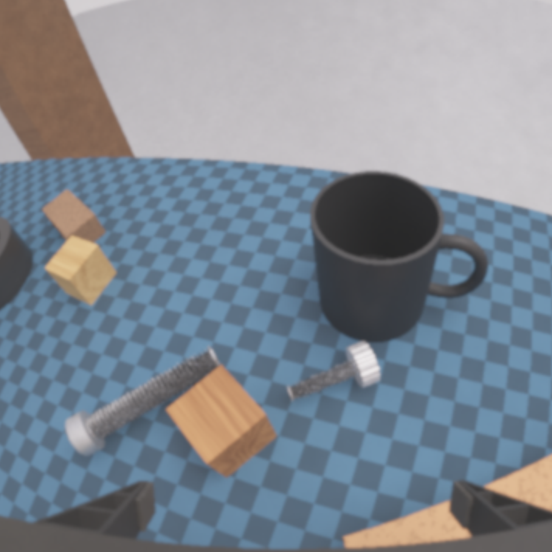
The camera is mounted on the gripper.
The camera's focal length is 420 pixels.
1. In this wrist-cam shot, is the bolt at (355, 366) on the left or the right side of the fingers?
Right.
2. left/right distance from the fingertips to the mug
Right 69mm.
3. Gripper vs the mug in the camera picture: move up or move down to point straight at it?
Up.
